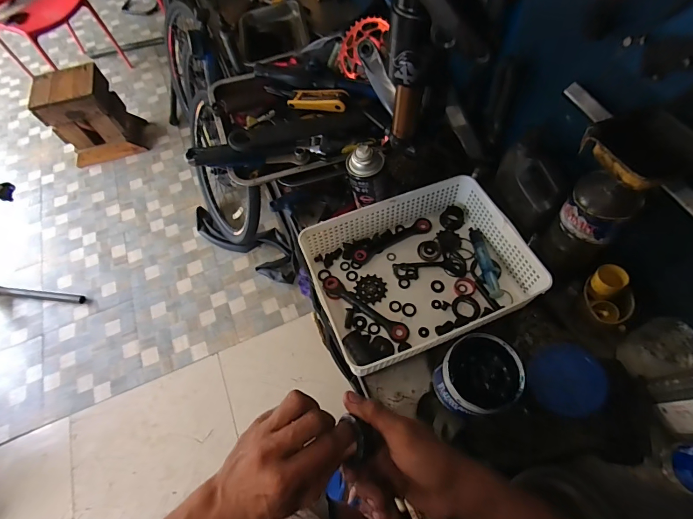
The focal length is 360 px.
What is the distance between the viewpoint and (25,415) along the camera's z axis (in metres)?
1.44

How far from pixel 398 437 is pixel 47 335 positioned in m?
1.88

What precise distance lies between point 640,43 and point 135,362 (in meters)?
1.77

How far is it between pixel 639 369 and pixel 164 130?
250.3cm

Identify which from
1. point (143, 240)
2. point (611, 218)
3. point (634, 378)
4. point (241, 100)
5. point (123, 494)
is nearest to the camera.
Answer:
point (611, 218)

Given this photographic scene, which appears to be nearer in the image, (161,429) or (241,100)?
(241,100)

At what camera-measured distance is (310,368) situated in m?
1.46

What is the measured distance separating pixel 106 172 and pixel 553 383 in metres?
2.39

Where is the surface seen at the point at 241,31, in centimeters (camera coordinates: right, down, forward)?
(-29.5, -64.0, 101.7)

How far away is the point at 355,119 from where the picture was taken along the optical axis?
0.72 m

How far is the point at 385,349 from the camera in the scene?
549mm

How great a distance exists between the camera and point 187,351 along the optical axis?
150.6 cm

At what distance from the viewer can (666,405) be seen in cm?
48.9

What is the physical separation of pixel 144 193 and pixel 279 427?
1994mm

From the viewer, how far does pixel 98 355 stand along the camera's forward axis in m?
1.54

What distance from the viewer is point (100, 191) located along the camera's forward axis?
195.4 centimetres

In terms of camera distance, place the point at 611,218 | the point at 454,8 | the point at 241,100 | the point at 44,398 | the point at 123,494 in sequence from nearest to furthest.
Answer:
1. the point at 454,8
2. the point at 611,218
3. the point at 241,100
4. the point at 123,494
5. the point at 44,398

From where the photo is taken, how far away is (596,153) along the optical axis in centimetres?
38.5

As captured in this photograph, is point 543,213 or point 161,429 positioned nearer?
point 543,213

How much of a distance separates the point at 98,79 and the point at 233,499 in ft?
7.45

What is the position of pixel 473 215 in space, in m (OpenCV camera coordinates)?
(0.232, -0.080, 0.664)

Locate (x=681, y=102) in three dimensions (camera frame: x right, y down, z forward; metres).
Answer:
(0.340, -0.159, 0.367)

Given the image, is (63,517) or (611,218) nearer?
(611,218)
